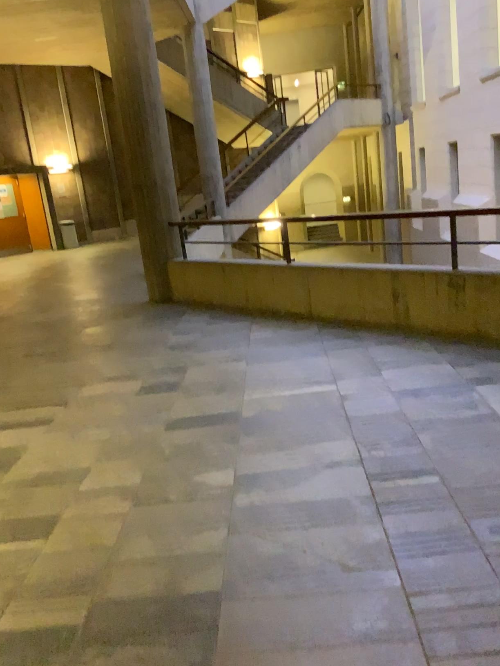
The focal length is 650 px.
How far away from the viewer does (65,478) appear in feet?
10.6

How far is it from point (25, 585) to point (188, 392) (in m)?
2.06

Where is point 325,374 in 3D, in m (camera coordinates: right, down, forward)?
(0.51, 0.28, 4.31)

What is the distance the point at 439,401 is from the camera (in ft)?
11.9

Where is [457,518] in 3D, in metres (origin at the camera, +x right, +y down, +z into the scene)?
(0.79, 0.71, 2.46)

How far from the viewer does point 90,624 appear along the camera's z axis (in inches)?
82.9

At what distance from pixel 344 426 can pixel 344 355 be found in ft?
4.10

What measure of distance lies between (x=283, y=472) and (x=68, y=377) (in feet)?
8.33

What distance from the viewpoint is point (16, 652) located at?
2.02 meters

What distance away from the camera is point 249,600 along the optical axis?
2128 millimetres

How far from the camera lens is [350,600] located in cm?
207

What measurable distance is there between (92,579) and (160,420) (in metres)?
1.57

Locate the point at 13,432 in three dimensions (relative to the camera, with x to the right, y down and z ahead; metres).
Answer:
(-1.45, 0.61, 3.98)

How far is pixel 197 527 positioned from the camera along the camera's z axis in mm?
2628

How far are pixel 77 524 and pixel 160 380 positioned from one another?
195 cm

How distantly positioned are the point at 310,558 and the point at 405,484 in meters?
0.65

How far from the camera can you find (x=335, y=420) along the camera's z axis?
3550 mm

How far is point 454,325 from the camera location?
483cm
